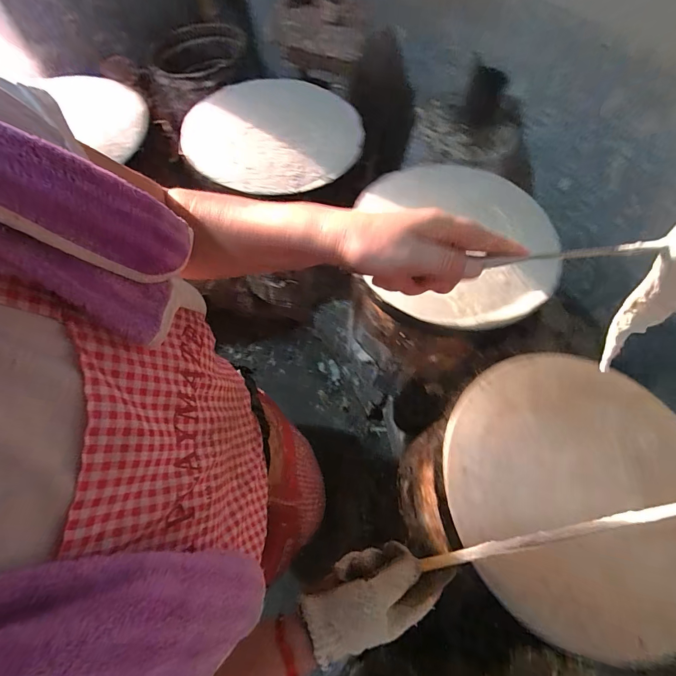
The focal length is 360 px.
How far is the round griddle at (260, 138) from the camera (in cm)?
79.5
